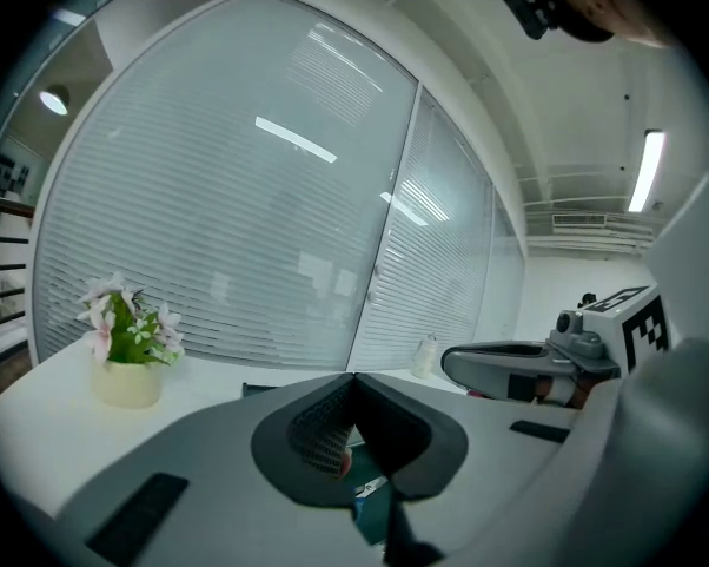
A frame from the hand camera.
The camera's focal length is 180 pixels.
Does pixel (423,200) or pixel (246,298) sit farther from the camera? Use a full sentence. Checking pixel (423,200) against pixel (246,298), the farther from the camera turns out to be pixel (423,200).
How far back from the lens is pixel (490,228) in millimeters? Use a full sentence. Measured from the camera, pixel (490,228) is 1255mm away.
From the camera's viewpoint, is pixel (409,195) closer in than pixel (497,145)? yes
